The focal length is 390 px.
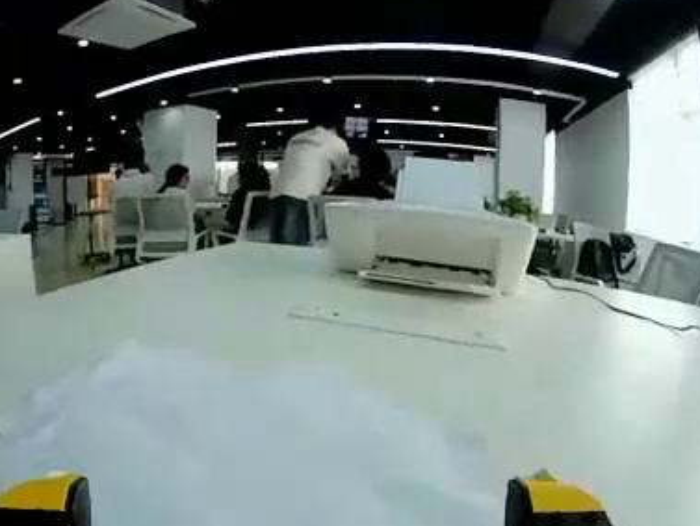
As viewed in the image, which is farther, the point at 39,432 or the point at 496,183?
the point at 496,183

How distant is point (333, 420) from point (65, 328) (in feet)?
1.24

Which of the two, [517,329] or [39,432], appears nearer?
[39,432]

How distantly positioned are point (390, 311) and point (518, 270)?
306 mm

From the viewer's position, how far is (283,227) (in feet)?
8.27

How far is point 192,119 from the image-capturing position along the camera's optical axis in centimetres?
537.4

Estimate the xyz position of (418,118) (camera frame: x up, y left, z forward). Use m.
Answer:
(2.297, -1.127, 5.853)

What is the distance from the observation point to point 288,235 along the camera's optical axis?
2515 mm

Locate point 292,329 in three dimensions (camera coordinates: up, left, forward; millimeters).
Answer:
(-82, 71, 473)

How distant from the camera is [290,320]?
1.653 feet

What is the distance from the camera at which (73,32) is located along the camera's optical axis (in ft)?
7.65

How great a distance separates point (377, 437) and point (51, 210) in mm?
6154

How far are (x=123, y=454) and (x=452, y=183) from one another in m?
0.97

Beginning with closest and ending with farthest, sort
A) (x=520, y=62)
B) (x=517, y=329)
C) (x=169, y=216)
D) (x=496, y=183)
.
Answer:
(x=517, y=329), (x=169, y=216), (x=520, y=62), (x=496, y=183)

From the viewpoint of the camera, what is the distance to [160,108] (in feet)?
17.39

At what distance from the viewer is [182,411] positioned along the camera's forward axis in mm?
267

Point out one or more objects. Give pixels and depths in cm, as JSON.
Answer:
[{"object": "printer", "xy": [429, 244], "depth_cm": 77.8}, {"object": "papers", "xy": [259, 497], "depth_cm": 19.0}]

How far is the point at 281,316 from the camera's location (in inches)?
20.53
